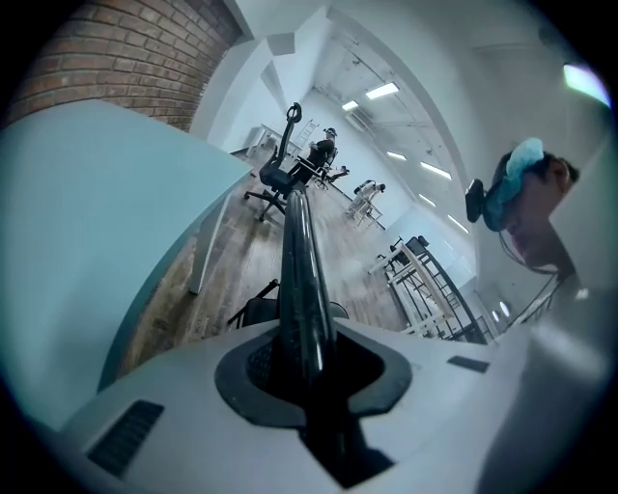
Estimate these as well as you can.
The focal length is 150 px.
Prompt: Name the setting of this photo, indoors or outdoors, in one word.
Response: Indoors

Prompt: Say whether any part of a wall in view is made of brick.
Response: Yes, part of it is brick.

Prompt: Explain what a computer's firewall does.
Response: A firewall monitors network traffic and blocks connections that its rules don't allow.

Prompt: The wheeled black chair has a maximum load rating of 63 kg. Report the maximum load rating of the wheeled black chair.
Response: The wheeled black chair has a maximum load rating of 63 kg.

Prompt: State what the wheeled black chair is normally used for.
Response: It is normally used for sitting on, such as at a desk.

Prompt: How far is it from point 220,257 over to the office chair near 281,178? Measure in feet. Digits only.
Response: 3.5

